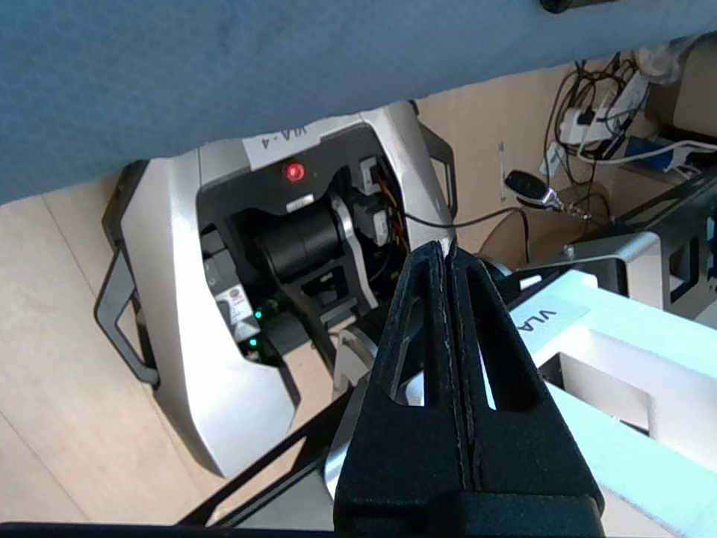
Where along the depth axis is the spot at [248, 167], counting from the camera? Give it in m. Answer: Around 0.621 m.
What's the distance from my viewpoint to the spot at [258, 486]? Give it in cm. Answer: Estimated at 35.3 cm.
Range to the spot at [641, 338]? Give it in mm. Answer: Around 314 mm.
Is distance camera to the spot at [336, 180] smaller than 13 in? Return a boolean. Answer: False
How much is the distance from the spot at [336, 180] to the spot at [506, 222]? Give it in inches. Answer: It comes to 26.7 in.
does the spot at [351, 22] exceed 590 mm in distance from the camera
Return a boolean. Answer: False
